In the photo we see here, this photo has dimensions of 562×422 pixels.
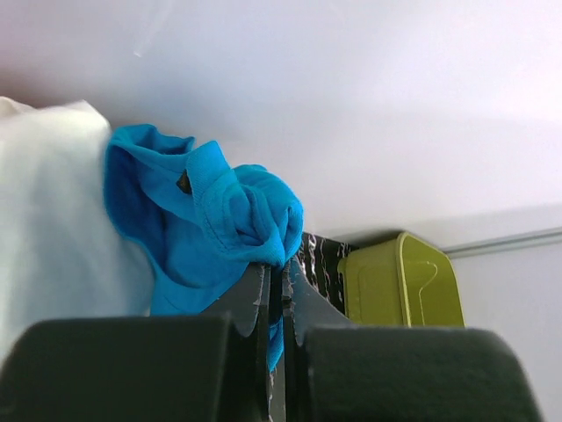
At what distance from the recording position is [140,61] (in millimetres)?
259

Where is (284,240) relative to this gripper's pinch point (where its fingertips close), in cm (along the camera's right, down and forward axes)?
(0.3, -0.9, -2.1)

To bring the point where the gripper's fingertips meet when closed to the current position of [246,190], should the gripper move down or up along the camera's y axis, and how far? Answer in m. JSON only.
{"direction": "up", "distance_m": 0.029}

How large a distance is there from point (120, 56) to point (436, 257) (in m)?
0.925

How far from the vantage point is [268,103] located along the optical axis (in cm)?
31.4

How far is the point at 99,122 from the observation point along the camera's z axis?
0.794ft

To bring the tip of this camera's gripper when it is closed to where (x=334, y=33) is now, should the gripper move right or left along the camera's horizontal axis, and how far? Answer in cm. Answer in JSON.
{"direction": "right", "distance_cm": 3.8}

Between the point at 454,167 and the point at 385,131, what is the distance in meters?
0.155

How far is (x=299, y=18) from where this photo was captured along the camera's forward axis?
0.225 metres

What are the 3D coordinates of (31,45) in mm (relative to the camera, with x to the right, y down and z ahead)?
(-178, -120, 240)

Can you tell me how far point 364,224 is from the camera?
0.732 meters

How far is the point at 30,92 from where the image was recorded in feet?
0.946

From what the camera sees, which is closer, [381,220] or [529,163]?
[529,163]

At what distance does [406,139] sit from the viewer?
0.385 m

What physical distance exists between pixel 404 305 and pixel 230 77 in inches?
21.70

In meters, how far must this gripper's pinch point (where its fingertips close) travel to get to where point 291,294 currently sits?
0.055

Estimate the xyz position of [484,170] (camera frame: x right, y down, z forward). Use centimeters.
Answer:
(28.1, -6.1, 47.2)

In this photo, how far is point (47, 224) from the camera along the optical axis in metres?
0.214

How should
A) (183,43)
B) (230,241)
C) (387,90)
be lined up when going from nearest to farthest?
(230,241), (183,43), (387,90)

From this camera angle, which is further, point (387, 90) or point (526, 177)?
point (526, 177)

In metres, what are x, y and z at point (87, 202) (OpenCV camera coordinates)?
(-0.131, -0.008, 0.228)

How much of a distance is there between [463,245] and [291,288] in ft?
3.229

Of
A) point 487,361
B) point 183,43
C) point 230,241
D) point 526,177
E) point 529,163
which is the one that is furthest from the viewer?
point 526,177

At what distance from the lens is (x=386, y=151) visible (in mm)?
412

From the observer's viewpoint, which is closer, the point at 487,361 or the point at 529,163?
the point at 487,361

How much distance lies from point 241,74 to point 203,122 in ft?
0.275

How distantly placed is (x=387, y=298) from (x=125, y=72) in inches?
24.11
